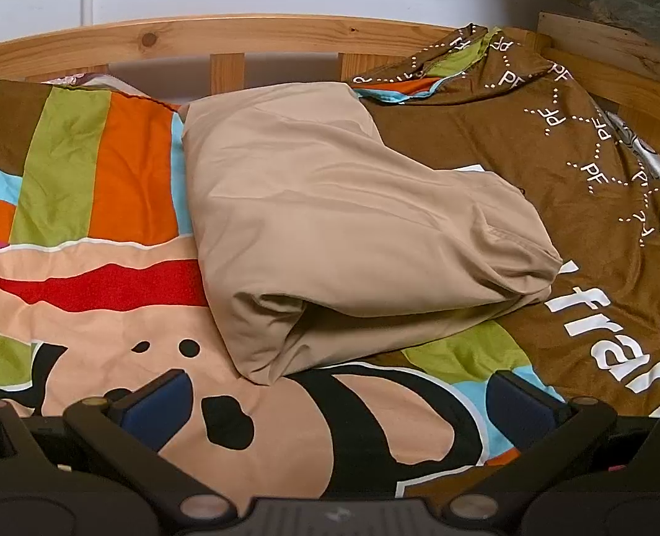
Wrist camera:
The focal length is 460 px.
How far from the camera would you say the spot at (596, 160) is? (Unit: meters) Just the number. 0.478
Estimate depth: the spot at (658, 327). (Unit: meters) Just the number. 0.324
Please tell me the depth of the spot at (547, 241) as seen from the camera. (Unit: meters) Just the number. 0.336
